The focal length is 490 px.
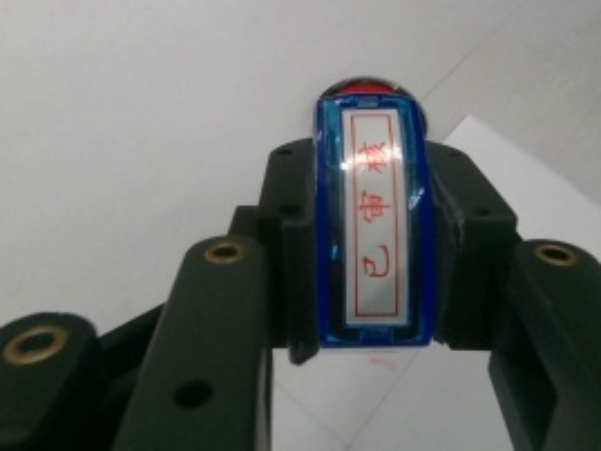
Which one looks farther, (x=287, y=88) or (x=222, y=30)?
(x=222, y=30)

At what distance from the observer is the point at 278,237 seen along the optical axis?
8.9cm

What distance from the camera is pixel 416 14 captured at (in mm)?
365

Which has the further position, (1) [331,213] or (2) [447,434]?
(2) [447,434]

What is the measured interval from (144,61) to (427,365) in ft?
0.843

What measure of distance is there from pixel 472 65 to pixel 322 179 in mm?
283

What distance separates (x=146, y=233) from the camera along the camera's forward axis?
258mm

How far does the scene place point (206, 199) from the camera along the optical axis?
0.271 m

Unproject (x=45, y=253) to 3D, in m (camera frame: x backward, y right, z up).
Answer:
(-0.250, -0.127, -0.014)

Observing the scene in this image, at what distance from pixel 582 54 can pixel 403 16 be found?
13.7cm

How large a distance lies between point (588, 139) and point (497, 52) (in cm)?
9.3

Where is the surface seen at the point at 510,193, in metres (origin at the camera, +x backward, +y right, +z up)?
(-0.282, 0.125, 0.019)

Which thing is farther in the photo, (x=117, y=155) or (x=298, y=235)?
(x=117, y=155)

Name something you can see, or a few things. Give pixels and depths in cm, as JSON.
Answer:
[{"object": "blue stamp", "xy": [374, 228], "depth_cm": 9.8}]

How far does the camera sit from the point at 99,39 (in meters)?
0.333

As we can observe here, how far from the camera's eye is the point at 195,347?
6.1 cm

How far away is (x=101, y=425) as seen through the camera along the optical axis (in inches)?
2.60

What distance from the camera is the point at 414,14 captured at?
0.364 meters
